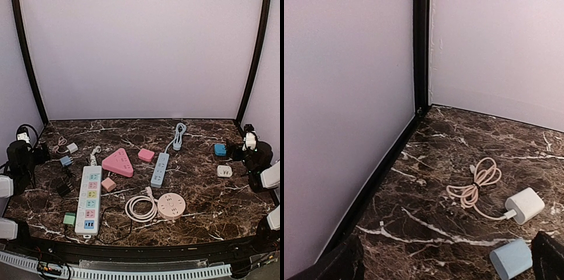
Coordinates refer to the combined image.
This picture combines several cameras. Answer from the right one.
From the fingertips, the distance to the light blue adapter seen at <512, 259> comes to 6.1 inches.
In the left-right direction, the white charger seen at <527, 205> is displaced from the claw by 4.5 inches to the right.
The camera is separated from the white charger seen at <527, 205> by 10.1 inches.
